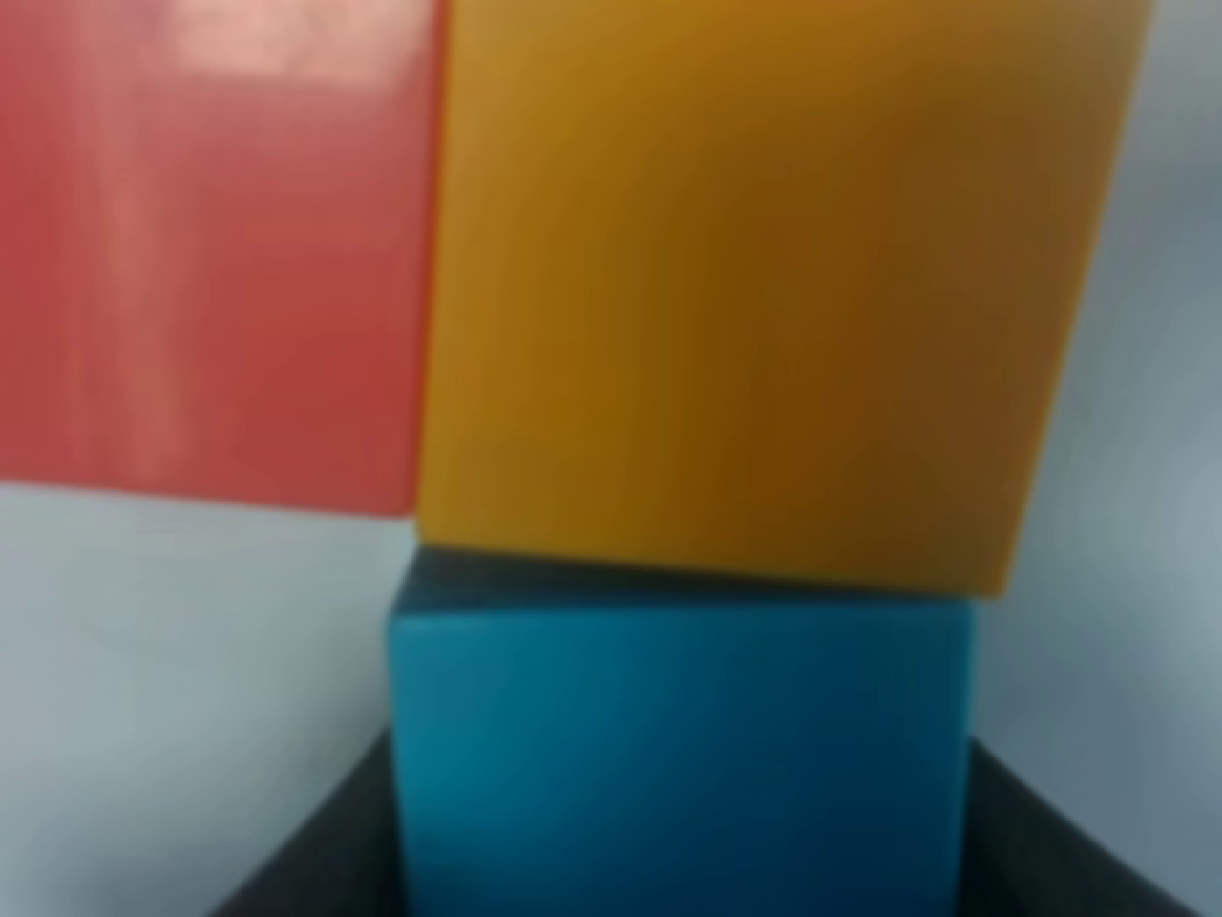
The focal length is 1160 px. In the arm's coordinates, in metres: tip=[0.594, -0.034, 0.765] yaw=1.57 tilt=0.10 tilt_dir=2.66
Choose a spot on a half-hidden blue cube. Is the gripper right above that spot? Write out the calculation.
Half-hidden blue cube: pixel (625, 744)
Where the gripper would land: (639, 749)
Offset right in the picture: about -0.003 m
Offset up in the picture: about 0.014 m
Picture right, in the arm's axes = (cos(yaw), sin(yaw)) = (cos(1.57), sin(1.57)) = (0.001, 1.000)
Picture up, in the arm's axes = (-sin(yaw), cos(yaw)) = (-1.000, 0.001)
Move = offset right * picture right + offset up * picture up = -0.003 * (0.001, 1.000) + 0.014 * (-1.000, 0.001) = (-0.014, -0.003) m
Target = tip + move = (0.594, -0.034) + (-0.014, -0.003) = (0.580, -0.037) m
Distance to move = sqrt((-0.014)^2 + (-0.003)^2) = 0.014 m
Lined up (within 0.02 m)? 0.014 < 0.02, so yes
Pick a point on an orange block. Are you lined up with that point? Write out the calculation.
Orange block: pixel (766, 243)
Where the gripper would land: (639, 749)
Offset right in the picture: about 0.007 m
Offset up in the picture: about 0.055 m
Picture right, in the arm's axes = (cos(yaw), sin(yaw)) = (cos(1.57), sin(1.57)) = (0.001, 1.000)
Picture up, in the arm's axes = (-sin(yaw), cos(yaw)) = (-1.000, 0.001)
Move = offset right * picture right + offset up * picture up = 0.007 * (0.001, 1.000) + 0.055 * (-1.000, 0.001) = (-0.055, 0.007) m
Target = tip + move = (0.594, -0.034) + (-0.055, 0.007) = (0.539, -0.027) m
Distance to move = sqrt((-0.055)^2 + 0.007^2) = 0.055 m
Lined up (within 0.02 m)? 0.055 >= 0.02, so no
